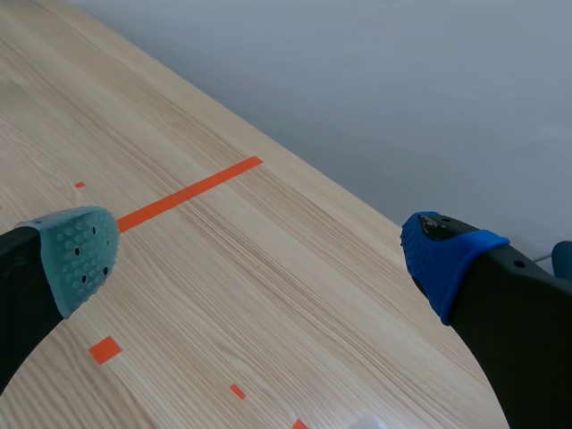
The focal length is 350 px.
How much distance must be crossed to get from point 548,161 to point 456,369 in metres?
1.06

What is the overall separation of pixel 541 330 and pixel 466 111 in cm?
109.4

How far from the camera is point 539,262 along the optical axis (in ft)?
4.98

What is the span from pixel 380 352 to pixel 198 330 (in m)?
0.19

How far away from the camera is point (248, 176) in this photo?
0.52 meters

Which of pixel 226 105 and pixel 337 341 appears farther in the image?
pixel 226 105

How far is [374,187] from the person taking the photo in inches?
48.28

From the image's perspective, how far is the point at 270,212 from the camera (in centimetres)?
47.7

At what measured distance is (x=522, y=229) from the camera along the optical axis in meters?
1.38

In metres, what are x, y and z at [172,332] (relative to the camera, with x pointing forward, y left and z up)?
(0.327, 0.112, -0.113)

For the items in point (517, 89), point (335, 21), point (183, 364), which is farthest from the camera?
point (517, 89)

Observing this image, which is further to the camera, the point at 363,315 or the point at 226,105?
the point at 226,105

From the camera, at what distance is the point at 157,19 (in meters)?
0.83

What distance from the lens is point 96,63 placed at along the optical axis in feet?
2.05

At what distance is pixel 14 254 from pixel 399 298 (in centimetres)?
41.7

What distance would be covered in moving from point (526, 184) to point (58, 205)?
136.1 centimetres

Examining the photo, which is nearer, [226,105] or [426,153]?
[226,105]

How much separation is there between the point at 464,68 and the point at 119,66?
0.83m

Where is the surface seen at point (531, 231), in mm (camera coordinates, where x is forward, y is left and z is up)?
(1385, -960, -74)

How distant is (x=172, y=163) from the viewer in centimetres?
49.3

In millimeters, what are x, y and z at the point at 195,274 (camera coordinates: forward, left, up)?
(377, 104, -67)

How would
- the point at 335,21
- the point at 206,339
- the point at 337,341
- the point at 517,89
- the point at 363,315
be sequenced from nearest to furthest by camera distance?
the point at 206,339 → the point at 337,341 → the point at 363,315 → the point at 335,21 → the point at 517,89

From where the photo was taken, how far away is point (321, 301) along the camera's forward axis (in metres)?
0.40
